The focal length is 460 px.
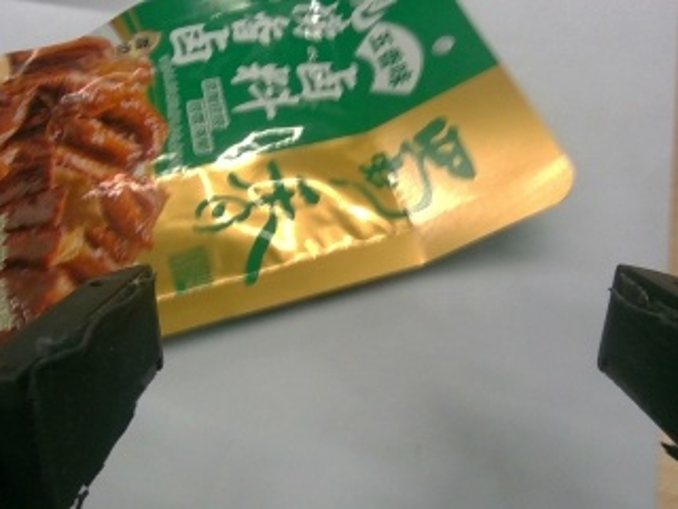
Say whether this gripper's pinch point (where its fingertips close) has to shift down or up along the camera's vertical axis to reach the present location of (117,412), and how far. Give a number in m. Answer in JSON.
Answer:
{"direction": "down", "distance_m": 0.019}

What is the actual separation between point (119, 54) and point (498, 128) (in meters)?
0.16

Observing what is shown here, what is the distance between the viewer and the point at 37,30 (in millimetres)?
242

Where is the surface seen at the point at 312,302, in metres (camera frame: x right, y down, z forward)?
(-0.009, 0.017, 0.162)

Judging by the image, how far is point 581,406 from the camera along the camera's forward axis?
5.60 inches

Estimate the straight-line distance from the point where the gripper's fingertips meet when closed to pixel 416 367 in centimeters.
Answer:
5.1

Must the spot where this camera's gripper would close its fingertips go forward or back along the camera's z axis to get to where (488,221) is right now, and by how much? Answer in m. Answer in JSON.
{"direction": "forward", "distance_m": 0.034}

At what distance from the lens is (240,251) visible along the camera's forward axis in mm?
157

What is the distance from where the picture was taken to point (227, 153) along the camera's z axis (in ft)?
0.56

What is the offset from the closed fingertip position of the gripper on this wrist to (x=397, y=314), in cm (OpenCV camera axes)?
(1.1, 1.4, 4.6)

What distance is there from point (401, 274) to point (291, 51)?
0.345 ft

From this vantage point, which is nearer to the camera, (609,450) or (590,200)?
(609,450)

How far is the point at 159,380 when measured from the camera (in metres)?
0.15

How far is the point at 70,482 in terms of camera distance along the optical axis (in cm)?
6.3

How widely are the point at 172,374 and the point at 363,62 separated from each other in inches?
5.48

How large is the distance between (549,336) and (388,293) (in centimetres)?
5.5

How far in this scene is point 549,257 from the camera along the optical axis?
0.545ft

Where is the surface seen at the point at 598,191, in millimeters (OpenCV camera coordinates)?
(101, -24, 178)

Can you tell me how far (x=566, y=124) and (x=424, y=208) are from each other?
8.6cm

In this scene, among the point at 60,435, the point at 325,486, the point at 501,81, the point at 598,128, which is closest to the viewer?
the point at 60,435

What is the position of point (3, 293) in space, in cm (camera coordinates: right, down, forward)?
(-11.5, 1.3, 15.6)

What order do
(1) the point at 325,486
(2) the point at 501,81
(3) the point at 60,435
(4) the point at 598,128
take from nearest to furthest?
(3) the point at 60,435, (1) the point at 325,486, (2) the point at 501,81, (4) the point at 598,128

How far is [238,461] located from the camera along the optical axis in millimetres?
140

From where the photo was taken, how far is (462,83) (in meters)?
0.17

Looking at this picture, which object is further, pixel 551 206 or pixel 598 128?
pixel 598 128

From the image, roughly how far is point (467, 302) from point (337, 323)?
0.149 feet

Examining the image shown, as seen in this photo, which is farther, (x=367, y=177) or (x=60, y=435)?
(x=367, y=177)
